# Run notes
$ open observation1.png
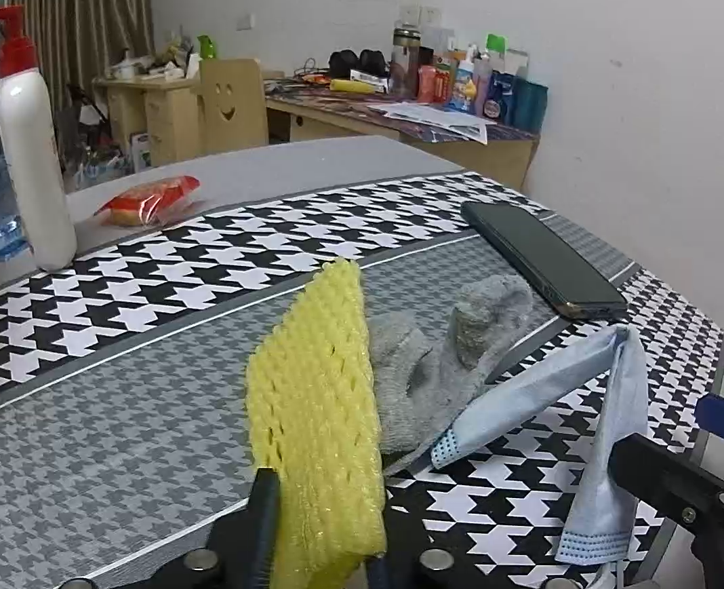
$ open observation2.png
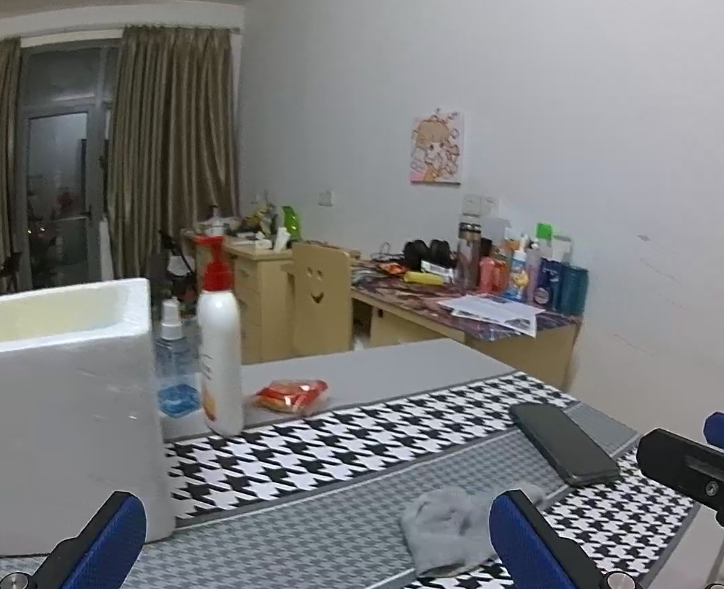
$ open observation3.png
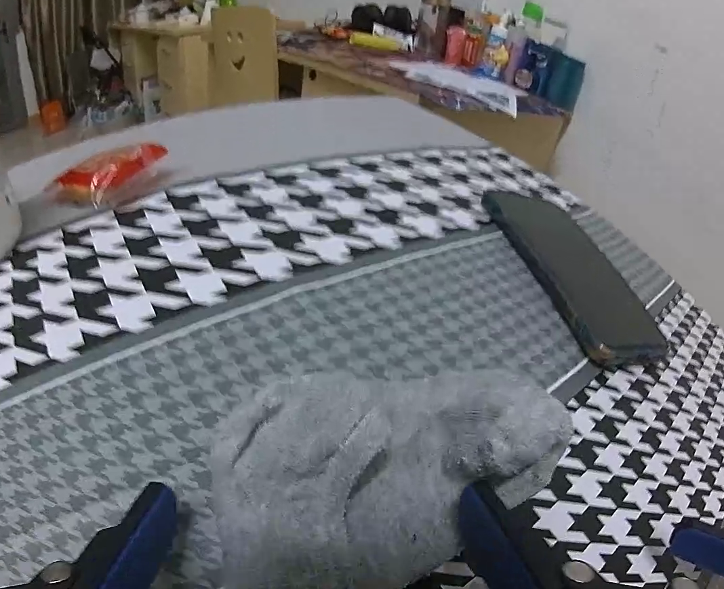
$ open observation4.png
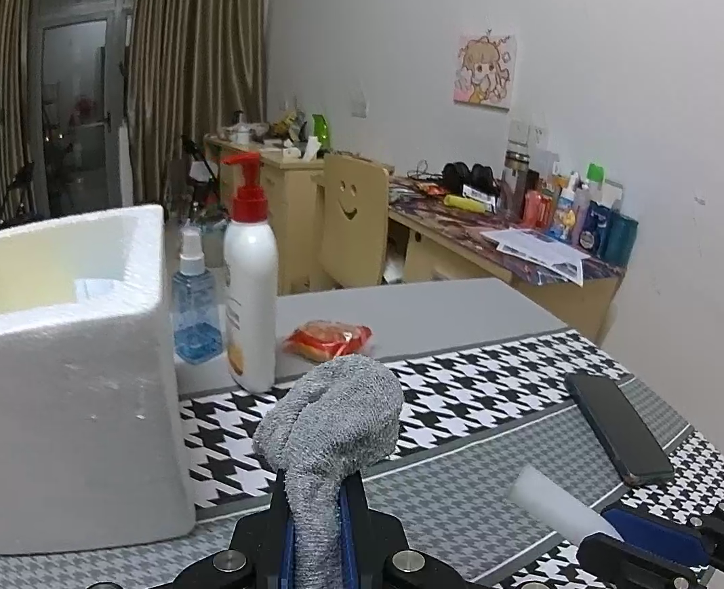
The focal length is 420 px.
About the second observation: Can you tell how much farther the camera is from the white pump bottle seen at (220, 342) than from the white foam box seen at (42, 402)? About 19 cm further away.
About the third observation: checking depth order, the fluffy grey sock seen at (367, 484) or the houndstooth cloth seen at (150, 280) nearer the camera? The fluffy grey sock is the nearer one.
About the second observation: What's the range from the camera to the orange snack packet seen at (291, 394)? The depth is 46 cm.
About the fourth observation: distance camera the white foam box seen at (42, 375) The white foam box seen at (42, 375) sits about 13 cm away.
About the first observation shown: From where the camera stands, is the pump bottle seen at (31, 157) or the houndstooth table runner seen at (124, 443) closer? Looks like the houndstooth table runner.
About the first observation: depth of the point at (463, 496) The depth is 15 cm.
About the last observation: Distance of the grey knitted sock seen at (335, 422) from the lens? Its depth is about 11 cm.
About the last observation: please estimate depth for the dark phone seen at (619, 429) Looks like 35 cm.
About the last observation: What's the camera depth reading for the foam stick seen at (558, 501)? Depth: 15 cm.
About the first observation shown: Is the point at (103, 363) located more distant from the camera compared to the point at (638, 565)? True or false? true
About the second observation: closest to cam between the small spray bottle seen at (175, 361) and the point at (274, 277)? The small spray bottle seen at (175, 361), I think.
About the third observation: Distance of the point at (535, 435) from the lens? That's 11 cm.
